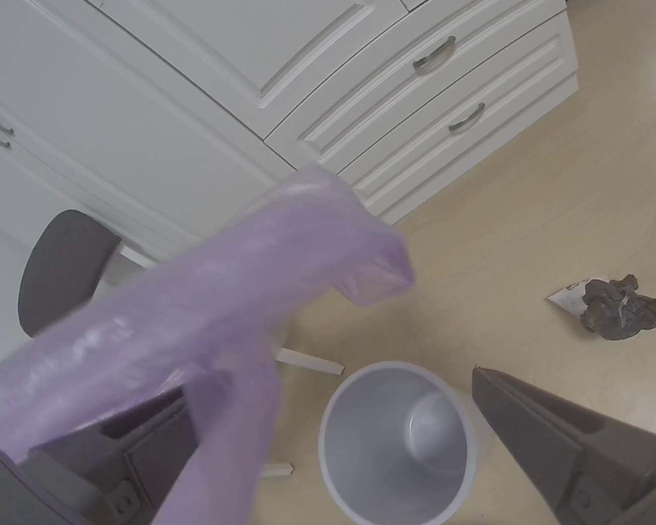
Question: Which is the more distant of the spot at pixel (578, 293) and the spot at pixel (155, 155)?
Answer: the spot at pixel (155, 155)

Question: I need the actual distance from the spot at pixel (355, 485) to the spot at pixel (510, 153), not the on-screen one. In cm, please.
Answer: around 82.1 cm

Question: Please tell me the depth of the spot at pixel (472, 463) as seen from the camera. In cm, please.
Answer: around 21.1 cm

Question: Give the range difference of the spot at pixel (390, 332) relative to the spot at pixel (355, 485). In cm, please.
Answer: around 30.6 cm

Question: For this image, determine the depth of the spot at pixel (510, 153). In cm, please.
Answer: around 57.9 cm

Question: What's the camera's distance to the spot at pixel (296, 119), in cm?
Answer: around 49.5 cm

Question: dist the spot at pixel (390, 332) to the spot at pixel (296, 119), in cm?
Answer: around 53.6 cm

